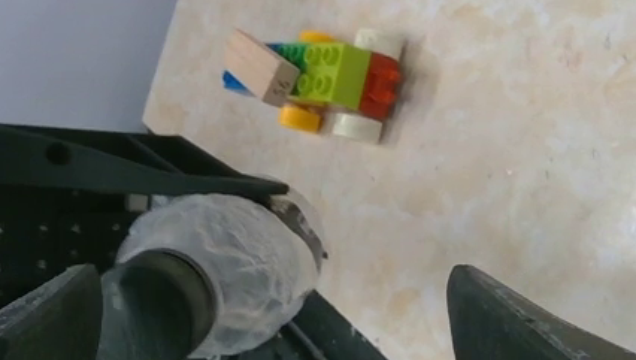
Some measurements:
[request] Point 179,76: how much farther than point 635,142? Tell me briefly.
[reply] About 16 inches further away.
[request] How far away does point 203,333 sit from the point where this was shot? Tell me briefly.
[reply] About 6 inches.
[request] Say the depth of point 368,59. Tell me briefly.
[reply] Close to 14 inches.
